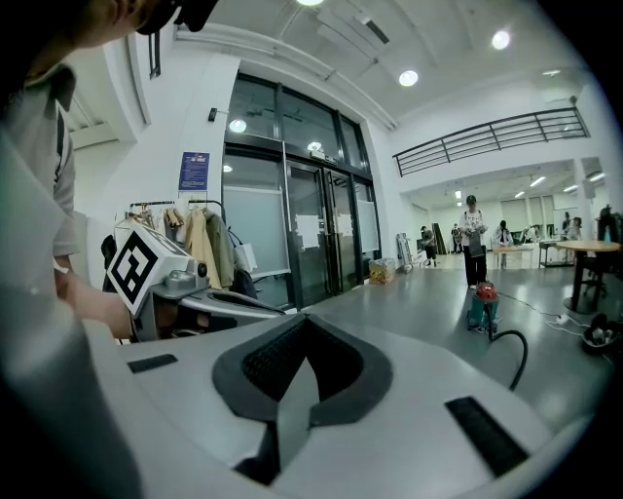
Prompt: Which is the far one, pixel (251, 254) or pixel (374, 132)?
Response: pixel (374, 132)

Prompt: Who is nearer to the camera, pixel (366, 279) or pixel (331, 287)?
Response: pixel (331, 287)

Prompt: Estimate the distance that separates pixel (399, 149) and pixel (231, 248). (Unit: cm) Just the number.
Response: 562

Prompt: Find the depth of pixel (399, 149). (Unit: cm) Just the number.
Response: 393

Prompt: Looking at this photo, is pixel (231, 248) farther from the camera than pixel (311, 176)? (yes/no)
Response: No

